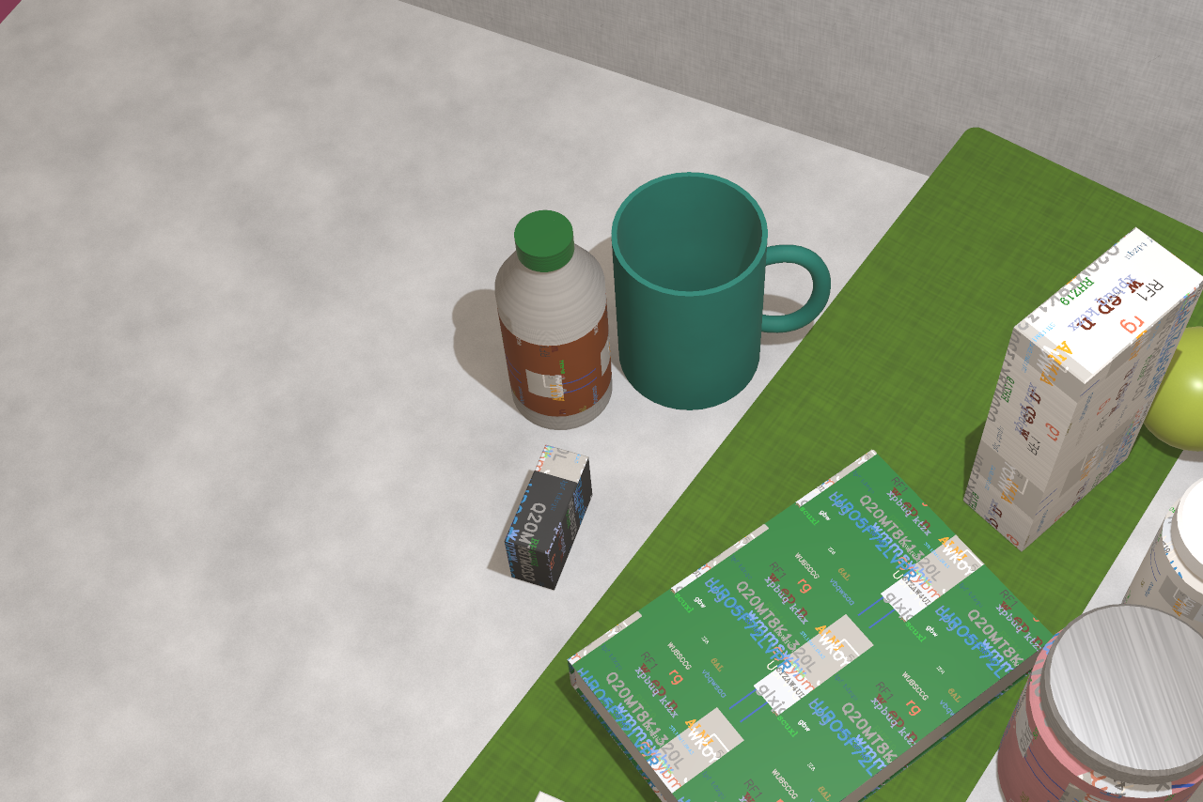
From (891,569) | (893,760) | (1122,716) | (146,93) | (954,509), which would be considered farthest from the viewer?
(146,93)

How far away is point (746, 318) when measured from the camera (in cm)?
89.6

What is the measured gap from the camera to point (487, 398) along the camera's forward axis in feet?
3.153

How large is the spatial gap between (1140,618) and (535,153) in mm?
495

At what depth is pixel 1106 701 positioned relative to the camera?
72.4cm

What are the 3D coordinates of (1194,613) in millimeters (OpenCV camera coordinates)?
(280, 101, 785)

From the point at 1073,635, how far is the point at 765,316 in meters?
0.280

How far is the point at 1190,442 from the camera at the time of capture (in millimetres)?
891

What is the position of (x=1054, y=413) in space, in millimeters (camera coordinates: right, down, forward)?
(215, 6, 785)

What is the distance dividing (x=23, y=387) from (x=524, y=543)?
13.17 inches

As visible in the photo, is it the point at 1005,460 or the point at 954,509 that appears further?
the point at 954,509

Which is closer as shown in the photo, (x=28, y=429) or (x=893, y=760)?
(x=893, y=760)

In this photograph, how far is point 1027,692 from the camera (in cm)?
75.4

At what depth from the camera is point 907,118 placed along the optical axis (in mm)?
1351

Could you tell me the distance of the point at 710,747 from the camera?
80.8cm

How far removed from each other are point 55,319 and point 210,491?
0.164 metres

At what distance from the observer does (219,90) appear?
109.9cm
